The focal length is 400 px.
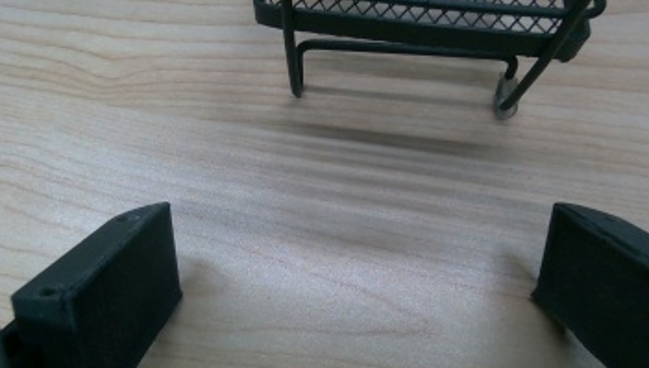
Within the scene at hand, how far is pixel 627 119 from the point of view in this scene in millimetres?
123

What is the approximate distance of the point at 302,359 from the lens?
0.295 feet

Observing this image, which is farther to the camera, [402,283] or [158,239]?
[402,283]

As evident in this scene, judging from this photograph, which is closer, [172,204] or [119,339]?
[119,339]

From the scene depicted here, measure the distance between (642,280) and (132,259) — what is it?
83 millimetres

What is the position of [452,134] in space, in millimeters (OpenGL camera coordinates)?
(38, 15, -120)

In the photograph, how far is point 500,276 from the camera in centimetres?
9.9

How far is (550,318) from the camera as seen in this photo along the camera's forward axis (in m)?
0.094

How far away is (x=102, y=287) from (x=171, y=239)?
0.022 m

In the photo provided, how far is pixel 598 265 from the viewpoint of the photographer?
0.070 meters

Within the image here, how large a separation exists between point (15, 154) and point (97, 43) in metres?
0.047

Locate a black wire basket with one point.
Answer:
[415, 15]

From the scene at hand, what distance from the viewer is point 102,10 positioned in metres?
0.148

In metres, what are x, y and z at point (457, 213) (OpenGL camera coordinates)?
(0.036, -0.008, -0.108)

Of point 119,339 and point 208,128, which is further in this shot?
point 208,128

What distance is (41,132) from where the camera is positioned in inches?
4.77

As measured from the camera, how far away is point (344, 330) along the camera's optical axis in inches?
3.66

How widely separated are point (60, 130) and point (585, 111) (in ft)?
0.528
